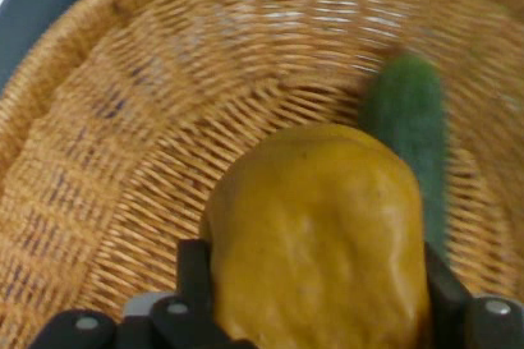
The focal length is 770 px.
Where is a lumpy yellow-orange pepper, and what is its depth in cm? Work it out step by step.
Pixel: (311, 221)
Edge pixels: (212, 273), (423, 255)
Span in pixels = √((423 − 212)² + (273 − 255)²) = 212 px
Real span ≈ 4.2 cm
Distance from the camera = focal length × real span / span in pixels = 770 × 4.2 / 212 = 15.3 cm
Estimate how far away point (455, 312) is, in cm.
14.5
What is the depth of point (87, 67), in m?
0.323
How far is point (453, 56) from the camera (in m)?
0.334
